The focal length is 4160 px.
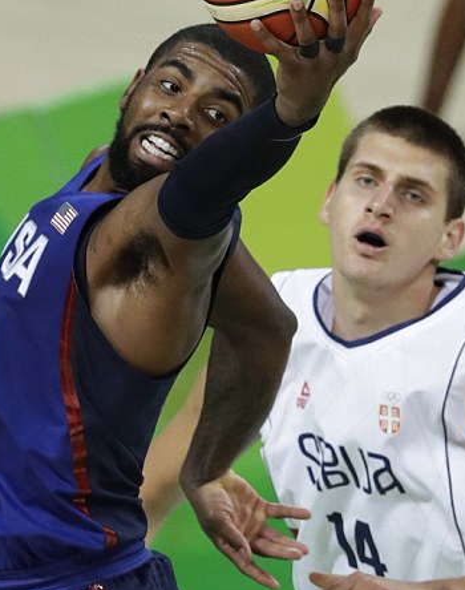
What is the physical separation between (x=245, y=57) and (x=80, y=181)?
0.39 metres

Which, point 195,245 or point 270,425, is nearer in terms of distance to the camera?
point 195,245

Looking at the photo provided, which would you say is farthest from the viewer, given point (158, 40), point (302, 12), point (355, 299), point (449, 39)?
point (158, 40)

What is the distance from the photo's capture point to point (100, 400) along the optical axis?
6.31m

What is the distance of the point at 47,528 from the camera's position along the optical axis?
6.38m

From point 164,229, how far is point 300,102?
543 millimetres

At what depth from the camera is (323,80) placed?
543 cm

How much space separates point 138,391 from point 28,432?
0.59 ft

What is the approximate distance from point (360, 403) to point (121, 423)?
121 centimetres

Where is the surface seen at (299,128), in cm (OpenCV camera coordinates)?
(9, -22, 552)

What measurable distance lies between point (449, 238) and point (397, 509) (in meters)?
0.65

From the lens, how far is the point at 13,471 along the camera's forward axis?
20.9 feet

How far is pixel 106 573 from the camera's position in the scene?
21.4 ft

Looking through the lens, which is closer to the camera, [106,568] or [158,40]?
[106,568]

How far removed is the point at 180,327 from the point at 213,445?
3.71ft

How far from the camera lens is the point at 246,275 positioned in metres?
6.93

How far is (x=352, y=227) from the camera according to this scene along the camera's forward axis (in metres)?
7.70

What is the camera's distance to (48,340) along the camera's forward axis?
628 cm

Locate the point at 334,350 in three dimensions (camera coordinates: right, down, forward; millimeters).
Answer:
(188, 102, 7697)

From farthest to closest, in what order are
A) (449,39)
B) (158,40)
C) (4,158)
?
1. (158,40)
2. (449,39)
3. (4,158)

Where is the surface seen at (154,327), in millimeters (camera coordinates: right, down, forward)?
(-115, 48, 6154)

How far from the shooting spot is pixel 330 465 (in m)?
7.58

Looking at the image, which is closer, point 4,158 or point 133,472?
point 133,472
